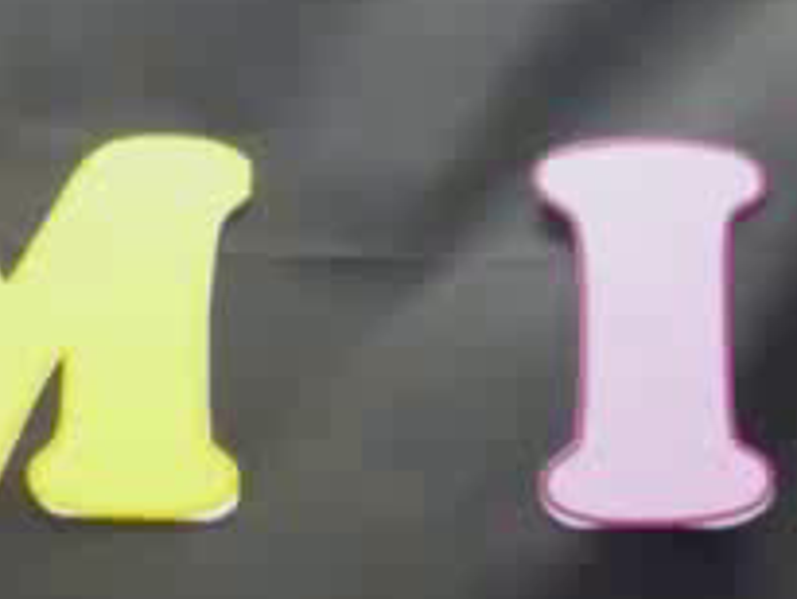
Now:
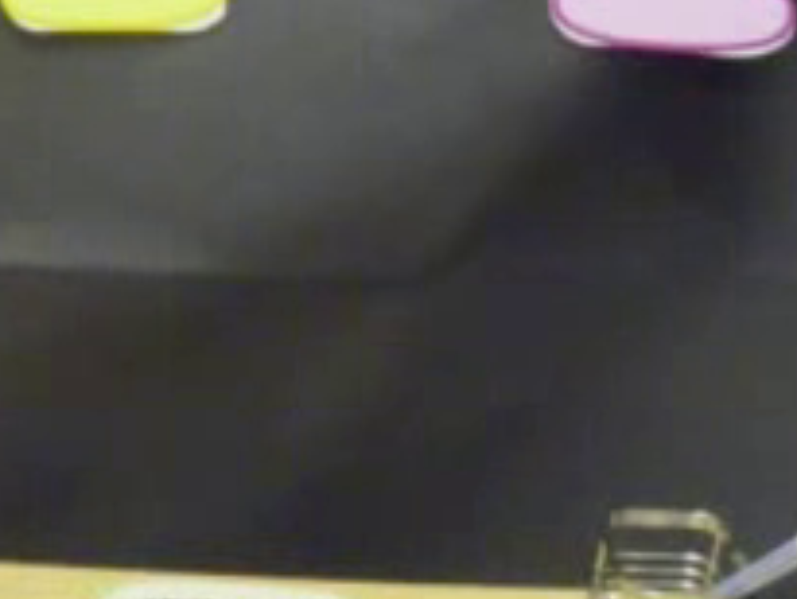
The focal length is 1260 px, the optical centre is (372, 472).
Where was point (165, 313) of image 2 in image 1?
out of view
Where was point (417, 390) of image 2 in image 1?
out of view
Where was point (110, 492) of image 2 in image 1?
out of view
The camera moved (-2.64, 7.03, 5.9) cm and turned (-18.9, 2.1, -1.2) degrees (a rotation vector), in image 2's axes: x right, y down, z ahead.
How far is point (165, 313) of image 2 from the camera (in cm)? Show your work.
Same point in image 1: out of view, so can't triangulate
Depth ≈ 83.2 cm
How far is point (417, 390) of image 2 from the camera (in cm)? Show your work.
Same point in image 1: out of view, so can't triangulate
Depth ≈ 85.9 cm
